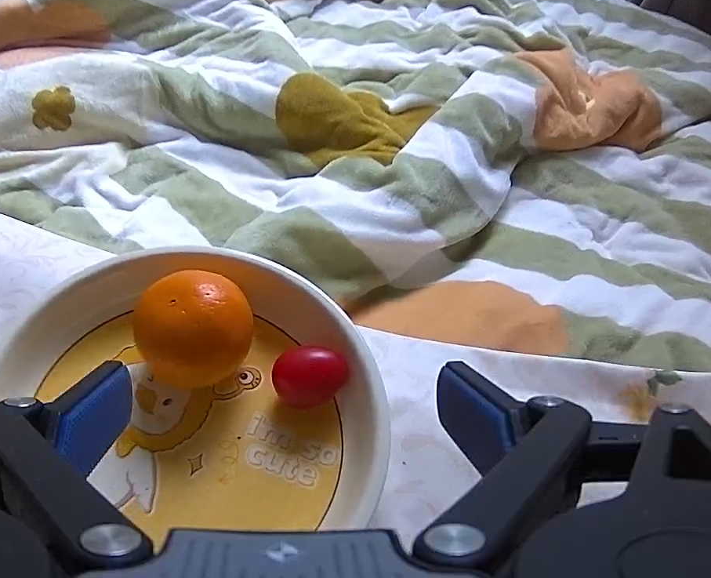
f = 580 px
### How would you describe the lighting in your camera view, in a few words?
Soft and fairly bright

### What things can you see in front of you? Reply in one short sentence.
I can see an orange and a small red tomato in a round dish on a pale surface, with a striped blanket behind it.

### Distance of the cream bowl at (370, 376) relative to the rumpled striped blanket at (272, 80) in centimetres? A rough figure will do.
~50 cm

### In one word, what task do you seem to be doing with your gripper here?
Grasping

### Of the two, the cream bowl at (370, 376) and the spot at pixel (117, 1), which is closest to the camera?
The cream bowl at (370, 376)

